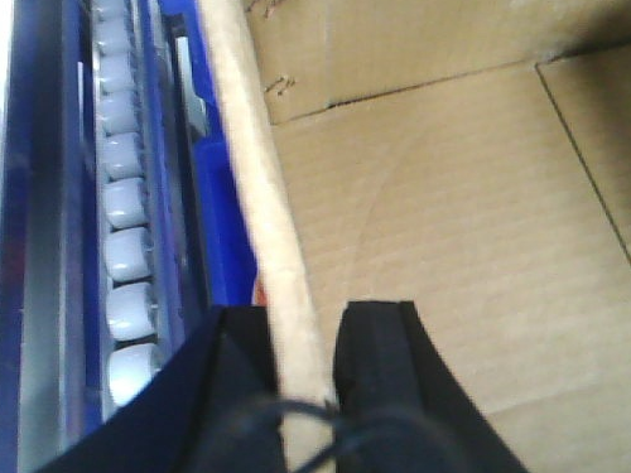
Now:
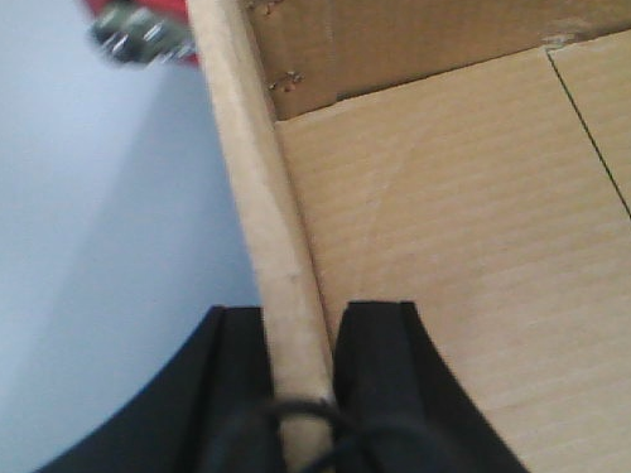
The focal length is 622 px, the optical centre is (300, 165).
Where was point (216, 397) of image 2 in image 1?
on the gripper
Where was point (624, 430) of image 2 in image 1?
[623, 438]
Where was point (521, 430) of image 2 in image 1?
[521, 440]
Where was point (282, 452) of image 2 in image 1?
on the gripper
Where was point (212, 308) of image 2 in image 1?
on the gripper
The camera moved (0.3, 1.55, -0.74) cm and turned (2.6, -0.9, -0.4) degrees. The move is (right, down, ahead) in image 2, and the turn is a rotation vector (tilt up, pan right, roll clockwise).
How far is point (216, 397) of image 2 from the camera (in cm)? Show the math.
Match in image 1: it moves with the camera, so can't triangulate
Estimated depth ≈ 8.5 cm
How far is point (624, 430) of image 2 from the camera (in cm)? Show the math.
Match in image 1: (623, 438)
Lens distortion: small
Without the rotation = (623, 438) rotated by (-2.6, 0.9, 0.4) degrees = (641, 477)
Shift in y = 477 - 430 = 47 px
Pixels from centre = 477 - 165 = 312 px
Depth = (focal length * move down - pixels from centre * move ahead) / shift = (622 * 1.55 - 312 * (-0.74)) / 47 = (964.1 - (-230.88)) / 47 = 1194.98 / 47 = 25.4 cm
